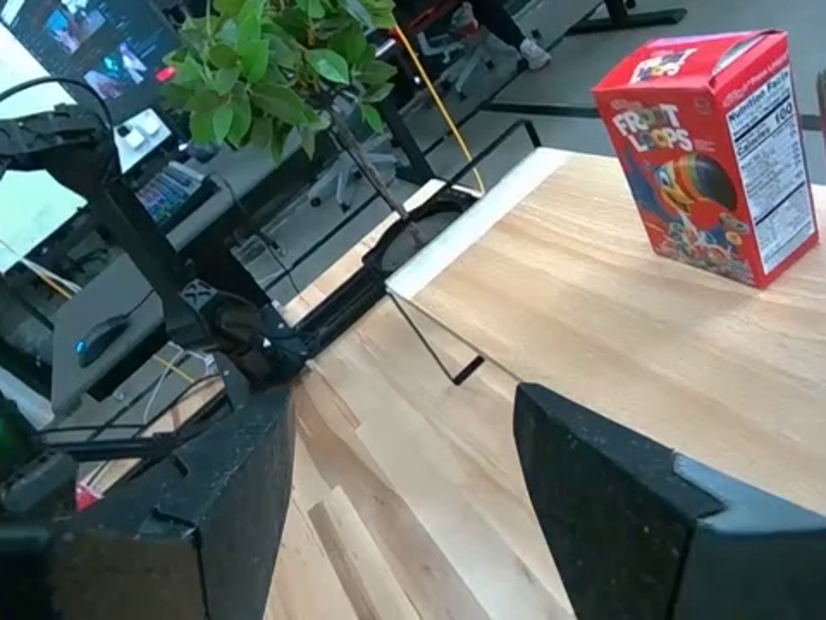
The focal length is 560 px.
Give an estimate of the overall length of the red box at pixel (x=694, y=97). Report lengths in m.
Around 0.125 metres long.
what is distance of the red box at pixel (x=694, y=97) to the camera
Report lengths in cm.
It's roughly 24.3 centimetres from the lens.
